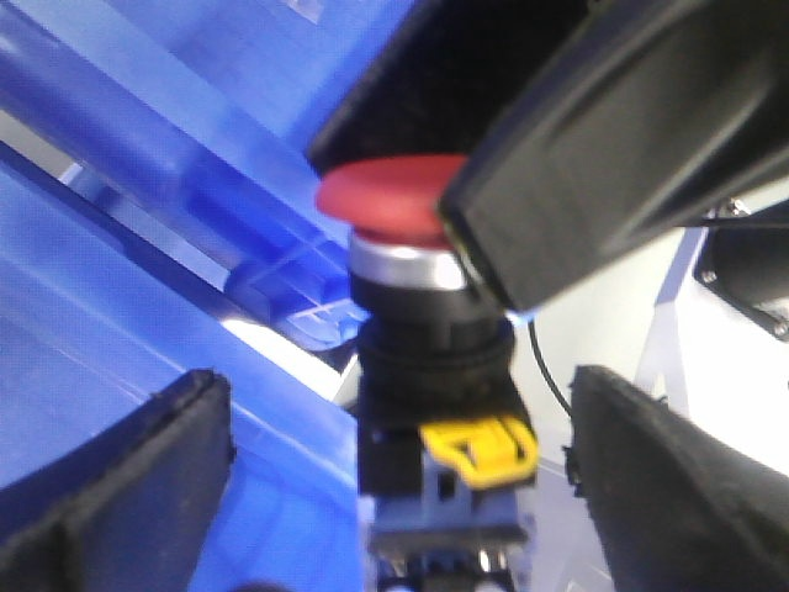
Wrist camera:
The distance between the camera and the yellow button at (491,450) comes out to 8.9 cm.
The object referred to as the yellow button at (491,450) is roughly 1.6 cm long.
